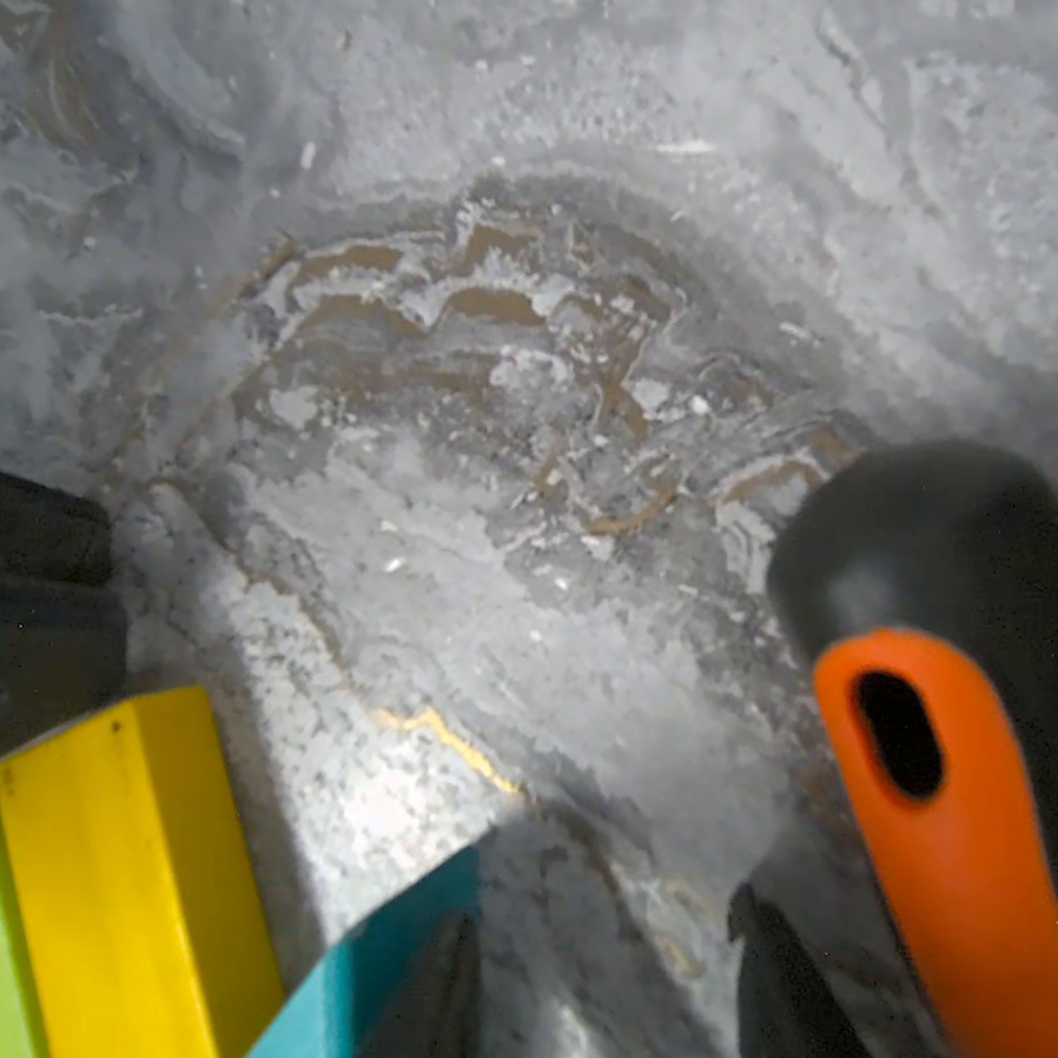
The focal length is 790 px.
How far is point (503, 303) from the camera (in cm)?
11.2
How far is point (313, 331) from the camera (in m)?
0.120
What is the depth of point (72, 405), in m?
0.131
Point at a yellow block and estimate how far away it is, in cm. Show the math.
Position in the image: (141, 910)
Opposite edges: (34, 972), (264, 922)
Span in pixels = √((264 − 34)² + (972 − 922)²) = 235 px
True span ≈ 3.2 cm
Distance = focal length × true span ÷ span in pixels = 790 × 3.2 ÷ 235 = 10.8 cm
